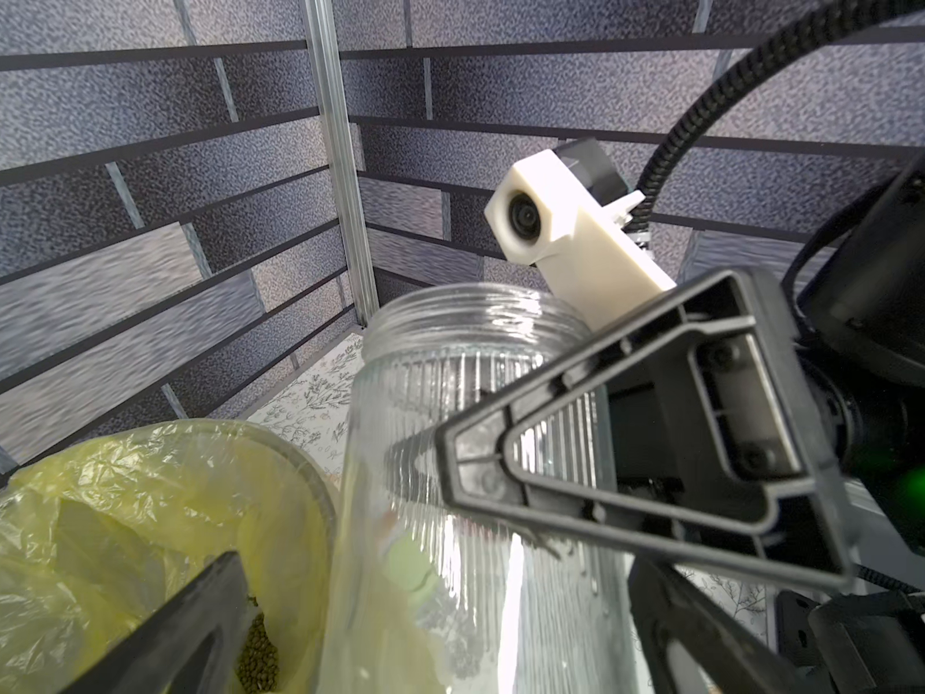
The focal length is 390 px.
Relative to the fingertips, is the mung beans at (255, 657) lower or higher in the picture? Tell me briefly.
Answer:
In the picture, the mung beans at (255, 657) appears lower than the fingertips.
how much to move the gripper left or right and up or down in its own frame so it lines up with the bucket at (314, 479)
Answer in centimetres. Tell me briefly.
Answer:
You'd move 6.9 cm left and 8.1 cm down.
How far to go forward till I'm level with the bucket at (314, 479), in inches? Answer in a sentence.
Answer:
The remaining forward travel before the fingers are even with the bucket at (314, 479) is 4.3 in.
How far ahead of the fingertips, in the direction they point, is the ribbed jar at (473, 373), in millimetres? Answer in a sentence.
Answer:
Along where the gripper points, the separation between its tips and the ribbed jar at (473, 373) is 12 mm.
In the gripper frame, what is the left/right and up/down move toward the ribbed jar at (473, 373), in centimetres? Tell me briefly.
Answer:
It's 0.9 cm right and 4.4 cm up.
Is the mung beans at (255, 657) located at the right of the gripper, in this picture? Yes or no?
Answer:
No
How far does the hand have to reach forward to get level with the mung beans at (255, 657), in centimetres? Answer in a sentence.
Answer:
Measured along the approach axis, the fingertips are short of the mung beans at (255, 657) by 10.4 cm.
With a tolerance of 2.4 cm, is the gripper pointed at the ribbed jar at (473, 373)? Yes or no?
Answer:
No
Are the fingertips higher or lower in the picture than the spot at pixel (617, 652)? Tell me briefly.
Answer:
In the picture, the fingertips appear higher than the spot at pixel (617, 652).
